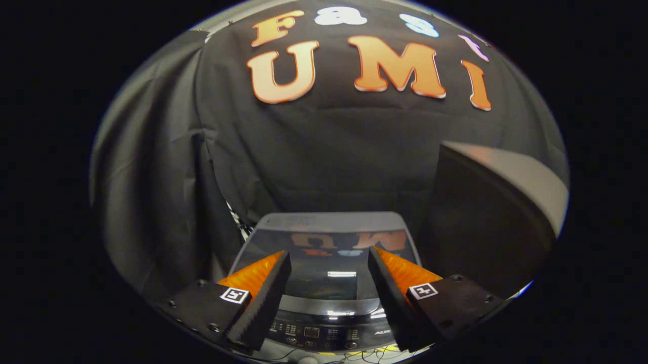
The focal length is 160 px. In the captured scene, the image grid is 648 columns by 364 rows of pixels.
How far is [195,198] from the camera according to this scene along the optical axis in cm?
53.6

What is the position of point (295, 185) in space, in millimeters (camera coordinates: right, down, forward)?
(-149, 7, 733)

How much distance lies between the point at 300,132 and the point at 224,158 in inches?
15.56

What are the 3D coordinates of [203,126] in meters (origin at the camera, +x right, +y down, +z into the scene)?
(-0.606, -0.325, 0.561)

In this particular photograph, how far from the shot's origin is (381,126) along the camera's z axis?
0.56 m

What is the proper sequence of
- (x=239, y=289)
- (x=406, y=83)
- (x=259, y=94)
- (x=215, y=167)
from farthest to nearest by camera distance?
(x=215, y=167) → (x=259, y=94) → (x=406, y=83) → (x=239, y=289)

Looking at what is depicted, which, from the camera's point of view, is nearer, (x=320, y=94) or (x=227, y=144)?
(x=320, y=94)

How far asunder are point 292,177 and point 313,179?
0.10 metres

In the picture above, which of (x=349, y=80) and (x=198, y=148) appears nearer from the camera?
(x=349, y=80)

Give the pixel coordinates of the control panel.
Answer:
(324, 331)

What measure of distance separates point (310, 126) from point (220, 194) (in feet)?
1.84

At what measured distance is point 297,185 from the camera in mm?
732

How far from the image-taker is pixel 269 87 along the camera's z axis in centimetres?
52.7

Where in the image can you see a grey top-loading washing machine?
(329, 225)

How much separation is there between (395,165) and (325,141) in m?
0.30

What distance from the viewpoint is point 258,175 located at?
74.7 centimetres

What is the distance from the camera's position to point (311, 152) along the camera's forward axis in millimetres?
649

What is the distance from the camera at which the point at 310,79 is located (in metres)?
0.50

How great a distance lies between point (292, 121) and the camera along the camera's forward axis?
1.949 ft
